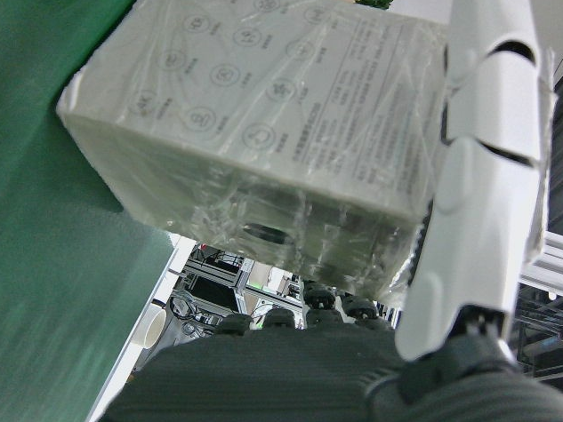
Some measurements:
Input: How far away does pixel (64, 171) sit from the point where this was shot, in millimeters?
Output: 154 mm
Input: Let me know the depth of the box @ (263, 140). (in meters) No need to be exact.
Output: 0.11 m
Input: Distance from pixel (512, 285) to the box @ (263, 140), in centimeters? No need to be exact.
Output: 7 cm
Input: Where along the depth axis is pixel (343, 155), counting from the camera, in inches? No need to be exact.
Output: 4 in
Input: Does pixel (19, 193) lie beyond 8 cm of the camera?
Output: yep
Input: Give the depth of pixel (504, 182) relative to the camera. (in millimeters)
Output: 75 mm
